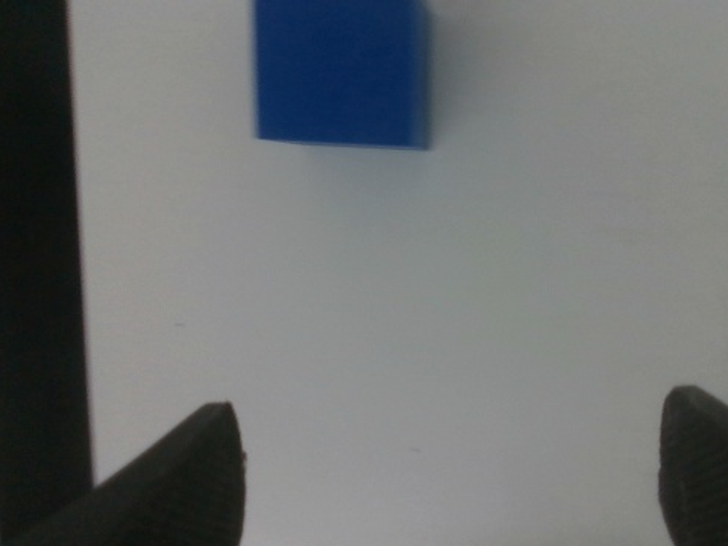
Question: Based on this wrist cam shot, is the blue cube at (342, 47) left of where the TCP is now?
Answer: Yes.

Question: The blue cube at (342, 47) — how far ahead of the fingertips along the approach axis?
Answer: About 11.9cm.

